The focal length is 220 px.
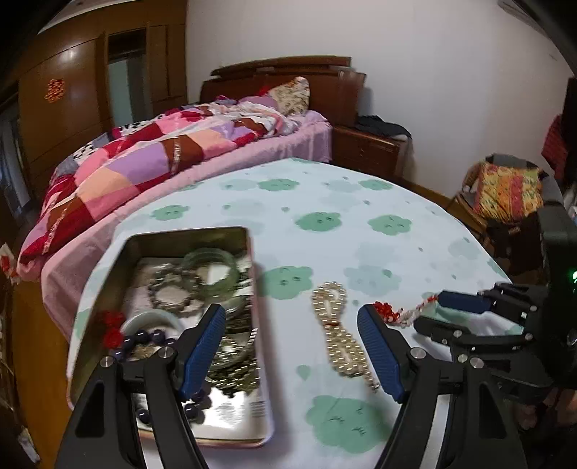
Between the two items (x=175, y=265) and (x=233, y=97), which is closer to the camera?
(x=175, y=265)

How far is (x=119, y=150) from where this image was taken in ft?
2.516

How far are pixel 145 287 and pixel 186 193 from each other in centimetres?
21.0

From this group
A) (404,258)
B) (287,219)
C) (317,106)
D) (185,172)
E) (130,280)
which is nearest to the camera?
(130,280)

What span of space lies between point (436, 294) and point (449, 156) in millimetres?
1734

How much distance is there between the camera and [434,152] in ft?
4.644

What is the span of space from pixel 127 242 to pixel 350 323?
0.248 m

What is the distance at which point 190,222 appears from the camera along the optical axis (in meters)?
0.298

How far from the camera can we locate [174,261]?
232 millimetres

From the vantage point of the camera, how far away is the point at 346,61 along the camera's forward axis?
1.320 meters

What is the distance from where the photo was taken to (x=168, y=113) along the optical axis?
172.4cm

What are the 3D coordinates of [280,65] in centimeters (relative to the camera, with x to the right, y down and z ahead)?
(-7.4, -158.4, 163.7)

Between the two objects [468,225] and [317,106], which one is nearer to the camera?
[468,225]

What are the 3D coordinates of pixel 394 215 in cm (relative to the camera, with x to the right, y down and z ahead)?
(16.2, -3.0, 31.5)

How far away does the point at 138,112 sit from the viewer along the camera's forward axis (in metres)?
2.495

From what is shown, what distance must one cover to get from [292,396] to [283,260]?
147 mm

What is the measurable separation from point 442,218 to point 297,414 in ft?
1.142

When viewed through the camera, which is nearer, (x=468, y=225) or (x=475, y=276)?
(x=475, y=276)

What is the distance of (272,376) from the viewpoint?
5.80 inches

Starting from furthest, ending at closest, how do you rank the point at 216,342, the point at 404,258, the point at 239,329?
1. the point at 404,258
2. the point at 239,329
3. the point at 216,342

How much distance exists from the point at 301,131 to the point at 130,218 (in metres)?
1.280

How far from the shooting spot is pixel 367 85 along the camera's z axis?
4.743 ft

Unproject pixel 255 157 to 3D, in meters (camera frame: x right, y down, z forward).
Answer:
(-0.162, -0.383, 1.051)
